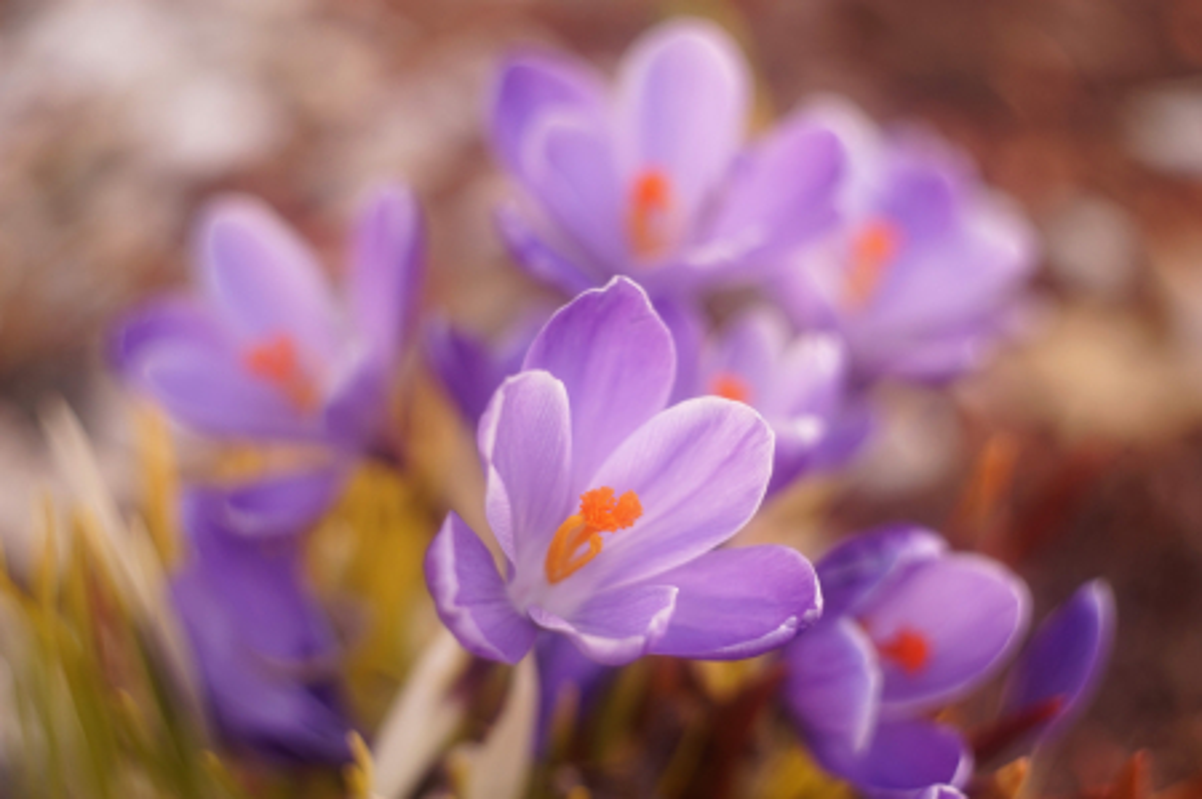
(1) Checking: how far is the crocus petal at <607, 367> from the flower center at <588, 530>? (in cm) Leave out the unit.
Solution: 2.3
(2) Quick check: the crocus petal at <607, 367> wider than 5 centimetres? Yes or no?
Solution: No.
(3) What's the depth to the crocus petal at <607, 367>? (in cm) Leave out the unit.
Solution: 21.3
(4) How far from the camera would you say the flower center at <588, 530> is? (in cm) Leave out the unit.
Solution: 21.7
